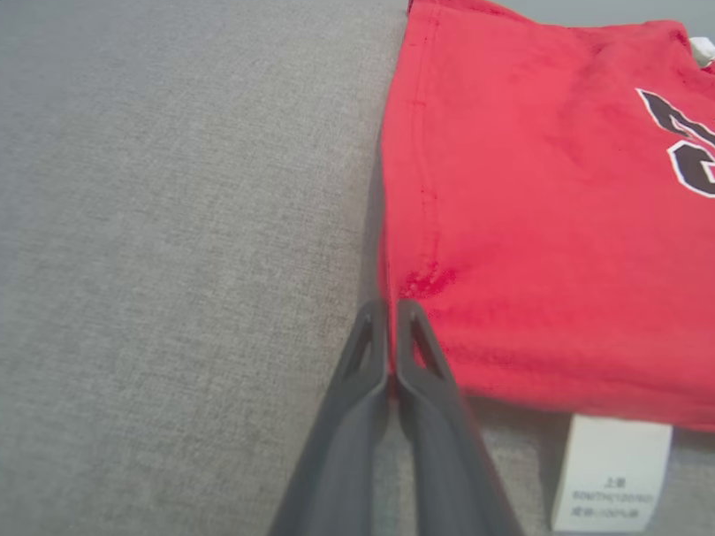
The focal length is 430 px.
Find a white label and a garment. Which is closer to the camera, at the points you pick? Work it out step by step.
White label: at (617, 451), depth ≈ 11.5 cm
Garment: at (676, 234), depth ≈ 16.9 cm
Depths: 11.5 < 16.9
Closer: white label
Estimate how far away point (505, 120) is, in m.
0.205
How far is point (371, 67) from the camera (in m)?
0.230
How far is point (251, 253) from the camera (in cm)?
14.0
